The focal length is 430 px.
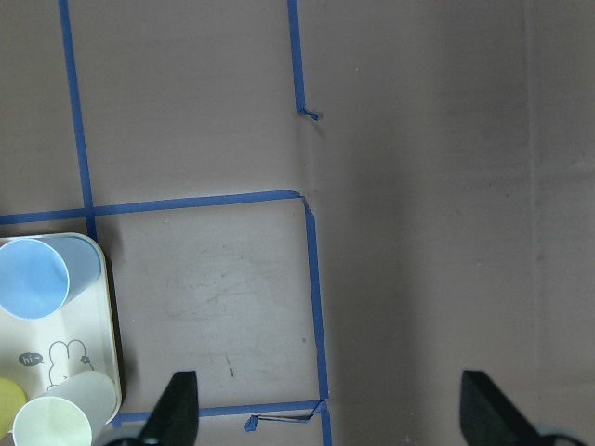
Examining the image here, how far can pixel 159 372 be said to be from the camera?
19.30 inches

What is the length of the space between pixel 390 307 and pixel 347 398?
115 millimetres

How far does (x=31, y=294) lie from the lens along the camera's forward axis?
437 millimetres

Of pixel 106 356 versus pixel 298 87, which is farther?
pixel 106 356

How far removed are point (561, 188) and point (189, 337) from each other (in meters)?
0.437

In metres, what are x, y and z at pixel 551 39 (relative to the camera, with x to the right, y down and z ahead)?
(0.262, -0.193, 0.446)

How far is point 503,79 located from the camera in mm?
451

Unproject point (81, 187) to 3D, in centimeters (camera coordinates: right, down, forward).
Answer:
(-23.9, -4.1, 47.2)

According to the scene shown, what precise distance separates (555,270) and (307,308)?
0.273 meters

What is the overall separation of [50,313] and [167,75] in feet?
0.869

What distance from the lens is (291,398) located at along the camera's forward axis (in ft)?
1.602

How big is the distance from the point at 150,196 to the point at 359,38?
0.279m

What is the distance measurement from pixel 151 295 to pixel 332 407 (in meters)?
0.240

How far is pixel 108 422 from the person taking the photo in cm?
47.6

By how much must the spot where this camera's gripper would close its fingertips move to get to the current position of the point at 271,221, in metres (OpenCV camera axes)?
(-0.044, -0.061, 0.310)

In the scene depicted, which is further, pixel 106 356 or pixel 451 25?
pixel 106 356

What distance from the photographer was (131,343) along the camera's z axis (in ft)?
1.602

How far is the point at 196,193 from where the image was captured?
0.469 metres

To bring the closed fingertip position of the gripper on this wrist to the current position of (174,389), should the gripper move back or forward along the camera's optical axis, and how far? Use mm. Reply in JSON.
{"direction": "back", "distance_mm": 30}

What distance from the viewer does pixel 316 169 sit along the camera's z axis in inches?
18.24

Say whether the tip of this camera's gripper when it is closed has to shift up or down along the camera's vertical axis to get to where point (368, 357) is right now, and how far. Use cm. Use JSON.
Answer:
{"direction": "down", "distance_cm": 9.1}

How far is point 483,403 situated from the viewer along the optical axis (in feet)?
0.420

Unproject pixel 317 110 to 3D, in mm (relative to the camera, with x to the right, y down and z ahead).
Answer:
(19, -122, 458)

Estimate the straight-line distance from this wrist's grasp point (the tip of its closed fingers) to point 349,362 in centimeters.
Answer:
34.0
